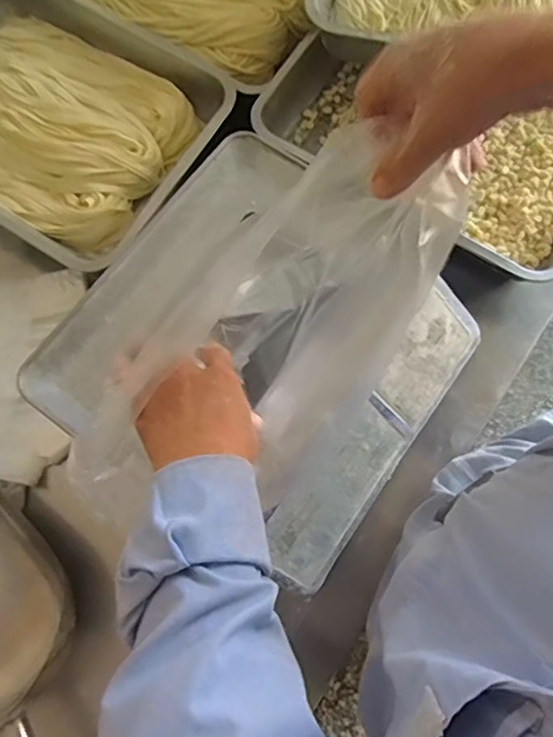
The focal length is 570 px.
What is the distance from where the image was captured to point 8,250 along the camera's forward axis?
675 millimetres

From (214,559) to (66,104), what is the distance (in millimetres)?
602

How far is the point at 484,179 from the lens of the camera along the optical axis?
0.668 meters

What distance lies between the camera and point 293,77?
68.1cm

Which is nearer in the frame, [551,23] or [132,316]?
[551,23]

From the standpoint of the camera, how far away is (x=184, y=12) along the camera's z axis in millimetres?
688

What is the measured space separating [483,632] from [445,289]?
39.0 centimetres

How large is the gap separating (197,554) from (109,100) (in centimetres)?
59.2

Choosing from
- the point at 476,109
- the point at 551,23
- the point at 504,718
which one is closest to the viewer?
the point at 504,718

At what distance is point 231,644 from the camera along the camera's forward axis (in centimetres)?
28.2

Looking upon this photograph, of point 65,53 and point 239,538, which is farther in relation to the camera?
point 65,53

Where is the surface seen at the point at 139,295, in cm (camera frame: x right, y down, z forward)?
(-12.5, -6.7, 53.3)

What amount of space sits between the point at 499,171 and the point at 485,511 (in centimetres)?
47.9

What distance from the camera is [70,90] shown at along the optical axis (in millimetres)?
697

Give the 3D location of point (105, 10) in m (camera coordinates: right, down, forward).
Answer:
(-0.202, -0.422, 0.691)

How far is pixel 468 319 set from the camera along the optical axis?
0.595m

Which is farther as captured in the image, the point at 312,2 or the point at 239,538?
the point at 312,2

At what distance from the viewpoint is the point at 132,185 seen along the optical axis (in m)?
0.663

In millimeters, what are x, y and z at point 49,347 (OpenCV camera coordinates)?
(-199, -18, 513)

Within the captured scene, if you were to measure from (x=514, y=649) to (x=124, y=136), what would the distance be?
2.084ft

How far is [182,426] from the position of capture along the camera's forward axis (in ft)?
1.203

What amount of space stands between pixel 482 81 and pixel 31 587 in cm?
55.8

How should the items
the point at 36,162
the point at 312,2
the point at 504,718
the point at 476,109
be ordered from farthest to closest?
the point at 36,162, the point at 312,2, the point at 476,109, the point at 504,718
